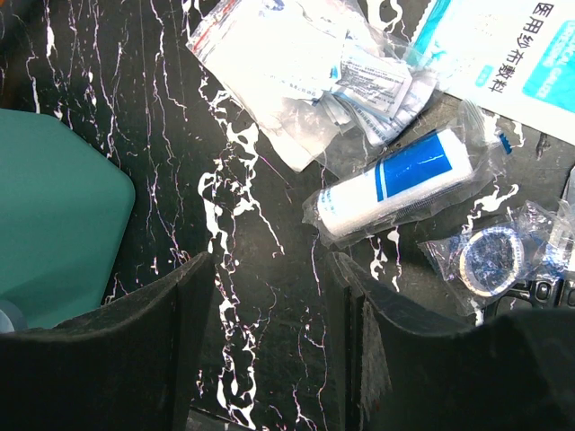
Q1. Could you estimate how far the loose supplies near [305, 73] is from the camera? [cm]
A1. 18.7cm

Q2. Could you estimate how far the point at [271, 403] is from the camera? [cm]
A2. 28.2cm

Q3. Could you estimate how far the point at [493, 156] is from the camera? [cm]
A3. 18.2cm

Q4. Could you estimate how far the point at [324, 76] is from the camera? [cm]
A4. 18.4cm

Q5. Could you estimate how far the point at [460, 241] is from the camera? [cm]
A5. 19.3cm

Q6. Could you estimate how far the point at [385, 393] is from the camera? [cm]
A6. 6.6cm

